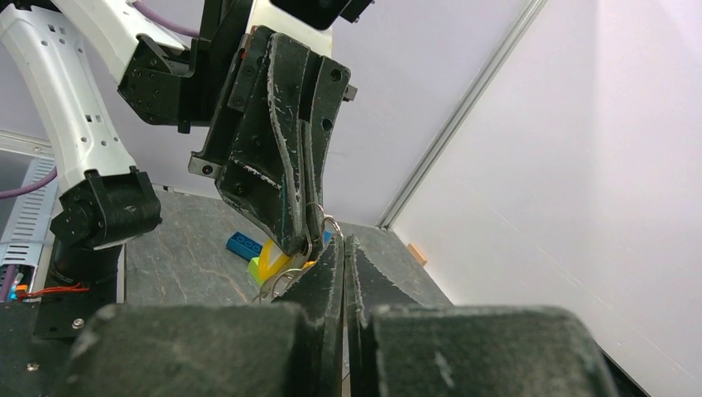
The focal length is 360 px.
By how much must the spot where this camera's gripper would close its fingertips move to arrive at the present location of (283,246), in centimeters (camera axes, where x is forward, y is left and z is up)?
(1.7, 2.9, -0.5)

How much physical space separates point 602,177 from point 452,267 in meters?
0.392

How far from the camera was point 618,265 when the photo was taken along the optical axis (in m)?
0.663

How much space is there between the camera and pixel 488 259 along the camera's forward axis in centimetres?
86.0

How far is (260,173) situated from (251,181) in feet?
0.042

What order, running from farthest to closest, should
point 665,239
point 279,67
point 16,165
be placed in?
point 665,239 → point 16,165 → point 279,67

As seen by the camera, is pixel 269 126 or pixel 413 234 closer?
pixel 269 126

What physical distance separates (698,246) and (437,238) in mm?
518

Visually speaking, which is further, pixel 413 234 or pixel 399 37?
pixel 413 234

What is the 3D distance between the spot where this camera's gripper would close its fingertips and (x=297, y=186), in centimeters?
4.1

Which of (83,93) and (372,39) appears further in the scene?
(372,39)

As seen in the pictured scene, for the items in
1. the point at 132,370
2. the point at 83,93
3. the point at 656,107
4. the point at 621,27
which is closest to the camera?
the point at 132,370

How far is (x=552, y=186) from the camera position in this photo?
0.778 m

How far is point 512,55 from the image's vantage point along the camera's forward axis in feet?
2.988

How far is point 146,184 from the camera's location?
409mm

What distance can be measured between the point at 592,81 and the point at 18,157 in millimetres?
1067

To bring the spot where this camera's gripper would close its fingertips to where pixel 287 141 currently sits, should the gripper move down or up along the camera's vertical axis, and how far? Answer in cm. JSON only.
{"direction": "up", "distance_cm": 4.6}

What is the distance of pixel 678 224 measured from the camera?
61.1cm

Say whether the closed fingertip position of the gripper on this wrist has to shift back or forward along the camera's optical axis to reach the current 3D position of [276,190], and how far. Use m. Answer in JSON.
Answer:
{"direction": "forward", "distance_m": 0.038}

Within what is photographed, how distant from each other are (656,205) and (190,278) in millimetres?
801

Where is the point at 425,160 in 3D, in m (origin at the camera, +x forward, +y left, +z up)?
(1.026, -0.220, 0.114)

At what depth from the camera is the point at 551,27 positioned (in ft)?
2.777

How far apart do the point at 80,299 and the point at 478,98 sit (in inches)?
37.12

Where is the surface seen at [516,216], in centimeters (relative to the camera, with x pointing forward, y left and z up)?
(82.6, -38.7, -3.8)

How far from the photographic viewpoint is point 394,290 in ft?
0.283

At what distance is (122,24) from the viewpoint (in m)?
0.308

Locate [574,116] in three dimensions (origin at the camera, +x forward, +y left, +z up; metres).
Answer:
(0.773, -0.489, 0.182)
